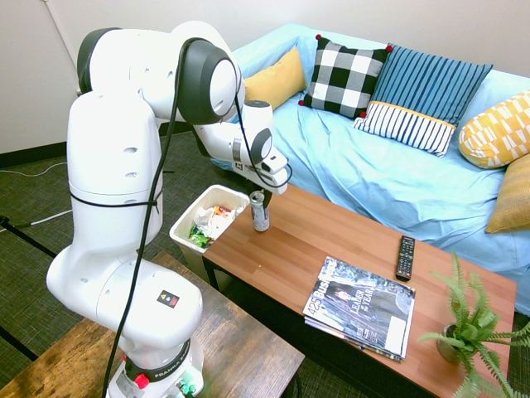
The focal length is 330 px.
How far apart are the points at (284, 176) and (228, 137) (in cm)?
21.4
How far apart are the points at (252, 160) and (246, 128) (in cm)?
7.9
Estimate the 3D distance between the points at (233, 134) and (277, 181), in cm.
19.6
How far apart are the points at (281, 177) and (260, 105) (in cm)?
20.7
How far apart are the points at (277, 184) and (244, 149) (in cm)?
17.7
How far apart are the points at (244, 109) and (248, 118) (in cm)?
3.7
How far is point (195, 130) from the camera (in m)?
0.75
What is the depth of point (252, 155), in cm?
79.1
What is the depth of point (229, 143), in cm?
79.5
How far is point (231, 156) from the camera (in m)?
0.81
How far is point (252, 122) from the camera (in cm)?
80.6
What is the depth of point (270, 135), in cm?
82.4
